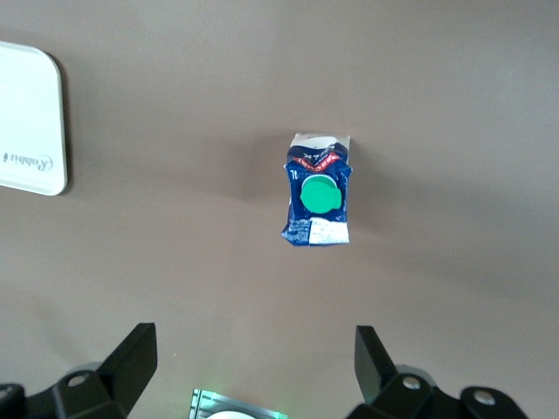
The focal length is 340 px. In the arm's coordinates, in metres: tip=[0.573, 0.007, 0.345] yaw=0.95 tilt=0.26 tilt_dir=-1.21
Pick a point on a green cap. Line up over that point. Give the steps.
Green cap: pixel (320, 195)
Where the gripper would land: (291, 224)
Gap right in the picture: about 0.025 m
Gap up in the picture: about 0.028 m
Picture right, in the arm's axes = (cos(yaw), sin(yaw)) = (cos(0.95), sin(0.95)) = (0.582, 0.813)
Picture up, in the arm's axes = (-sin(yaw), cos(yaw)) = (-0.813, 0.582)
Move = gap right * picture right + gap up * picture up = 0.025 * (0.582, 0.813) + 0.028 * (-0.813, 0.582) = (-0.008, 0.037) m
Goal = tip + move = (0.573, 0.007) + (-0.008, 0.037) = (0.565, 0.044) m
Length of the move = sqrt((-0.008)^2 + 0.037^2) = 0.038 m
Lined up to begin with (within 0.02 m)? 0.038 >= 0.02, so no
